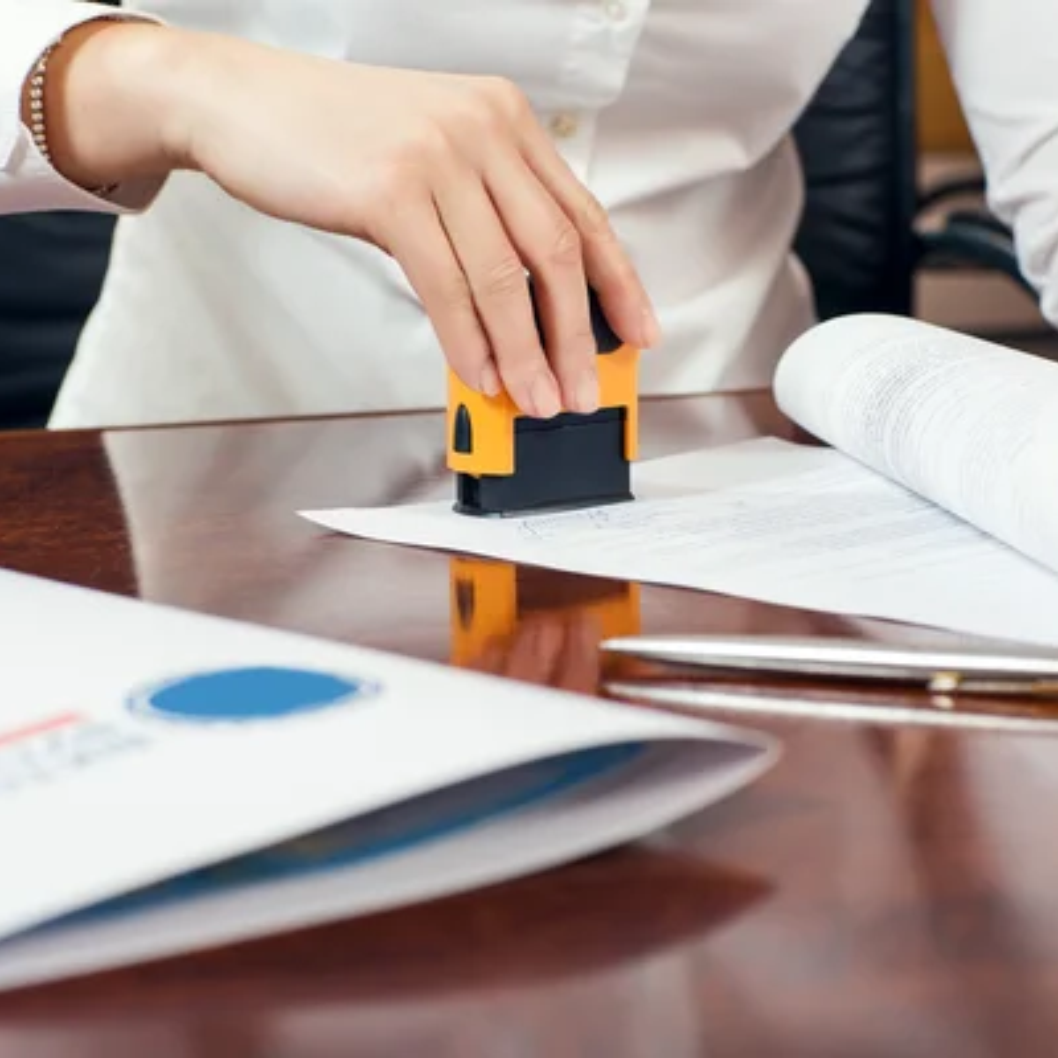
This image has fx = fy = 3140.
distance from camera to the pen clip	76.2 cm
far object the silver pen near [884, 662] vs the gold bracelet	the gold bracelet
